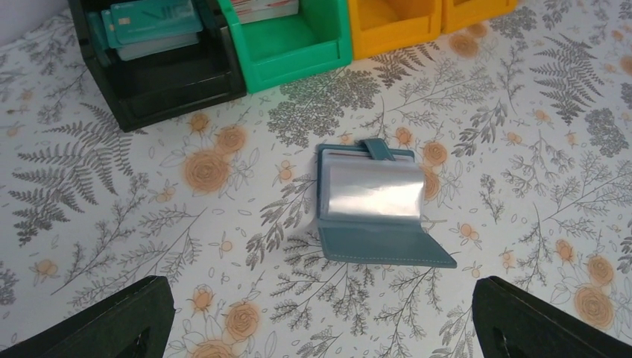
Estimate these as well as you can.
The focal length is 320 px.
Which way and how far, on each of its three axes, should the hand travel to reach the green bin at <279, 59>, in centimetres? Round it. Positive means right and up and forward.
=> [-4, +4, +27]
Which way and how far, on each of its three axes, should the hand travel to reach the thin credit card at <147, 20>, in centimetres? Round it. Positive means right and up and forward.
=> [-19, +8, +31]
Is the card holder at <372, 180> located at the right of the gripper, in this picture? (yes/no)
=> yes
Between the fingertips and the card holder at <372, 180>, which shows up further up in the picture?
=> the card holder at <372, 180>
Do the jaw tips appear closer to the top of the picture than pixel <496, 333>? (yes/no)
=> yes
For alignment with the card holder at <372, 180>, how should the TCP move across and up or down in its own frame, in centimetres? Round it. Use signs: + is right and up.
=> [+5, -6]
